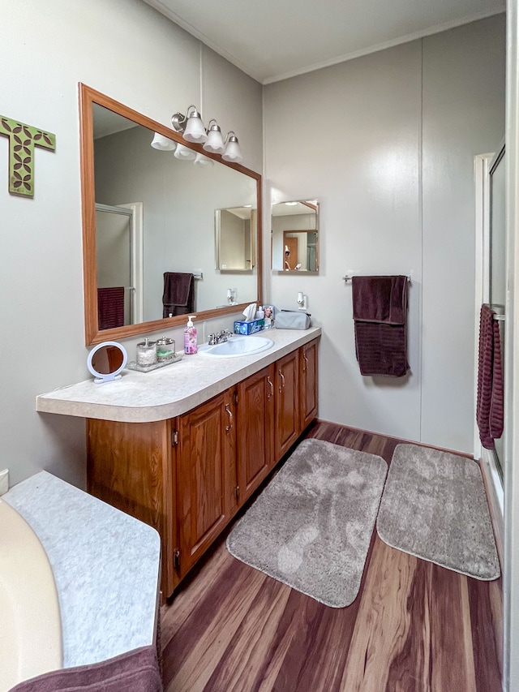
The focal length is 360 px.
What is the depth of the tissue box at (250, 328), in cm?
259.6
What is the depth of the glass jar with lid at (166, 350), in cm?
188.7
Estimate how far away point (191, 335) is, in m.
2.070
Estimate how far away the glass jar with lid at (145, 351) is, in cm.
175.5
